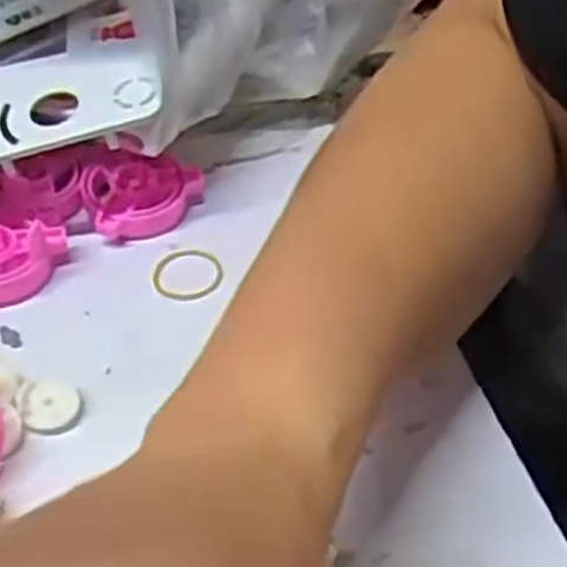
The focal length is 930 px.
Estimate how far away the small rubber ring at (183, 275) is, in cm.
40.6
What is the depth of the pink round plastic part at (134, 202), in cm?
42.4
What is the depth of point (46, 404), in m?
0.353
